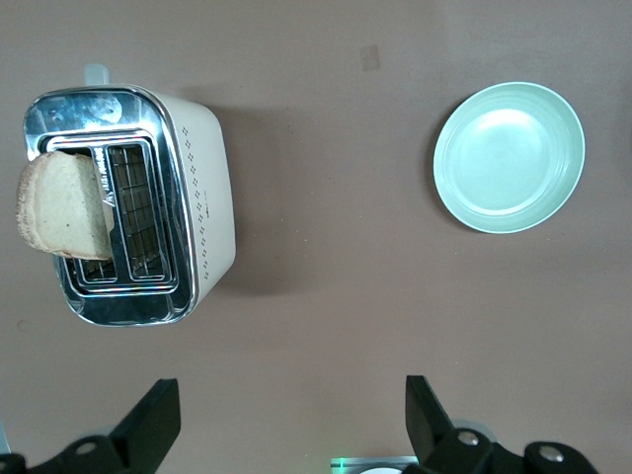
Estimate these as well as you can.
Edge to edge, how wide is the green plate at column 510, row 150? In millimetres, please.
199 mm or so.
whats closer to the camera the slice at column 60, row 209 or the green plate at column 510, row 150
The slice is closer.
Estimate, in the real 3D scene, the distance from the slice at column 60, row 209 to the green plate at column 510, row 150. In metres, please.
Estimated: 0.542 m.
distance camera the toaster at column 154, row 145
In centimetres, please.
Roughly 36.7 cm from the viewpoint.
